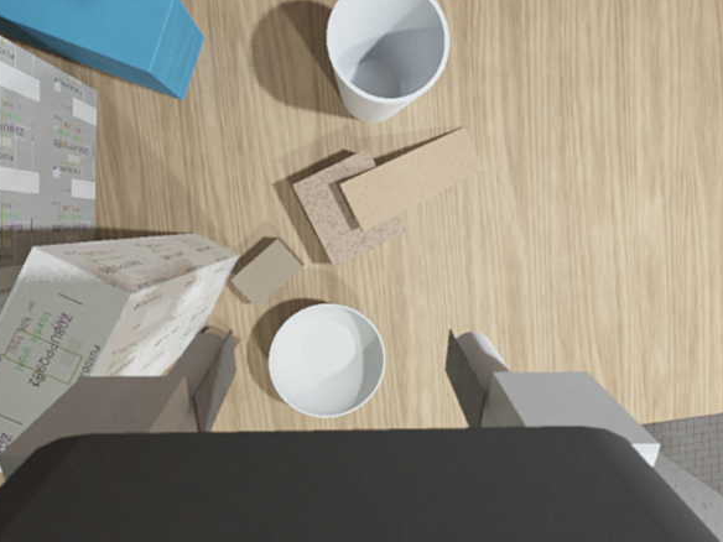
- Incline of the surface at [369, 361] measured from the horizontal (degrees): 49
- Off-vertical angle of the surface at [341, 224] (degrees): 90
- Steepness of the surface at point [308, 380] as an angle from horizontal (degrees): 40
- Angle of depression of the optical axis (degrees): 81
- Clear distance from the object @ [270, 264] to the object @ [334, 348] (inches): 1
